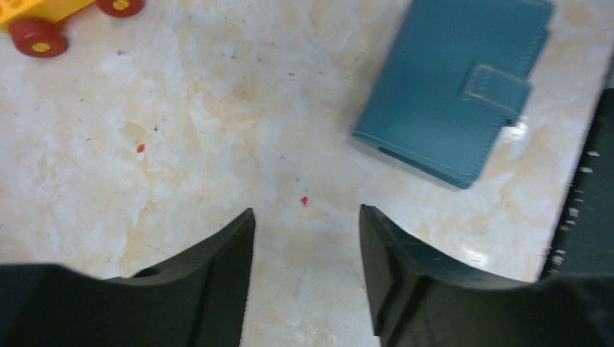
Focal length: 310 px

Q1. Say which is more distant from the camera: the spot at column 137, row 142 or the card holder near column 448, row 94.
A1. spot at column 137, row 142

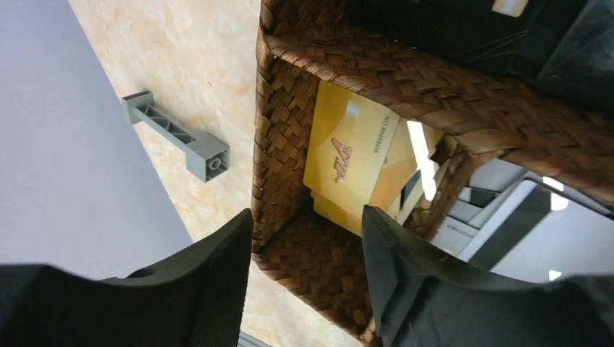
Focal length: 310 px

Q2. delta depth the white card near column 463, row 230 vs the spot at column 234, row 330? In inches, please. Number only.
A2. 3.0

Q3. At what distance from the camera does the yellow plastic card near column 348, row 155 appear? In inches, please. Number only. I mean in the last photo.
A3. 7.9

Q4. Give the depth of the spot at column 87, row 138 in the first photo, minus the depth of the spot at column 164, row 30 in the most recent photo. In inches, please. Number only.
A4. -2.7

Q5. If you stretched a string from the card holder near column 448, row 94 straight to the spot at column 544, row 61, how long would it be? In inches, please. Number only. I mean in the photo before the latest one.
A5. 2.7

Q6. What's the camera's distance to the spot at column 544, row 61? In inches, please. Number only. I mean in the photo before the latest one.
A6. 7.3

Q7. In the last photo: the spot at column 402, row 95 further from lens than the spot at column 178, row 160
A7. no

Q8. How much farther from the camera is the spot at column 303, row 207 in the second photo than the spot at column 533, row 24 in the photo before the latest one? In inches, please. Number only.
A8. 3.7

